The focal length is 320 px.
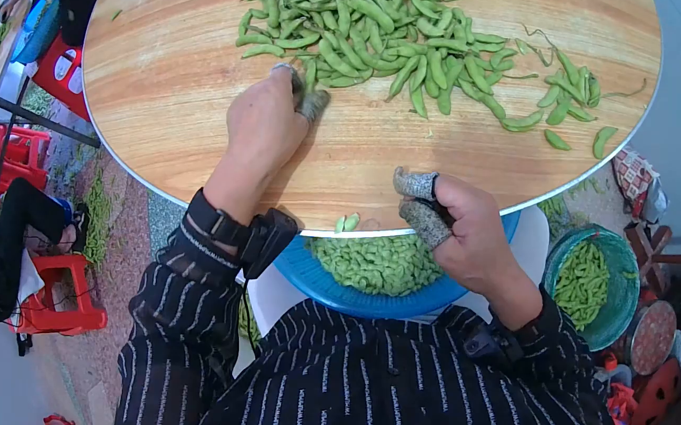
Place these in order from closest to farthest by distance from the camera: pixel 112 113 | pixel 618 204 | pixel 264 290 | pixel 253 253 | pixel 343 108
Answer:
pixel 253 253
pixel 343 108
pixel 112 113
pixel 264 290
pixel 618 204

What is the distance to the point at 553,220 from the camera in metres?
0.947

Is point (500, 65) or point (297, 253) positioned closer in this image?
point (500, 65)

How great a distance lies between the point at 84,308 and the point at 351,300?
4.783ft

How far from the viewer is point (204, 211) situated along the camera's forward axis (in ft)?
0.857

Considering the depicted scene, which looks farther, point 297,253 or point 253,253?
point 297,253

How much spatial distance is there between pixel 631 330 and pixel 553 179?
83.7 cm

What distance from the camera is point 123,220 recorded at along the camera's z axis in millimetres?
1238

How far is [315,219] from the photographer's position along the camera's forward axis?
0.310 m

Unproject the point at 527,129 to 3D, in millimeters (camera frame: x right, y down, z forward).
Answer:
(193, -87, 286)

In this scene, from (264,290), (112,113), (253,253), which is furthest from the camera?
(264,290)

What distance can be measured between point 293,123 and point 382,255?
0.902 feet

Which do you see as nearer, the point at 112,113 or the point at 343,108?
the point at 343,108

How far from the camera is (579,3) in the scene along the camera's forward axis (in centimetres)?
28.9

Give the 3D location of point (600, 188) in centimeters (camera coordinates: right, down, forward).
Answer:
(97.4, -9.1, 92.2)

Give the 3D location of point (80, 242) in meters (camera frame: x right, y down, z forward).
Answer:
(-1.275, 0.147, 1.191)

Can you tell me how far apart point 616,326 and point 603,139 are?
0.654m

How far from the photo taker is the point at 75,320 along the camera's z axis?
3.655ft

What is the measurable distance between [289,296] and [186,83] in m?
0.355

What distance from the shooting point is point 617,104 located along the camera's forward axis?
268 millimetres

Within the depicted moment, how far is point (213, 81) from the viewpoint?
1.147ft

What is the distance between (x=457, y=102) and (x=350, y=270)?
29.9 cm

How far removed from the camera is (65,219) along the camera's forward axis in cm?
121.6
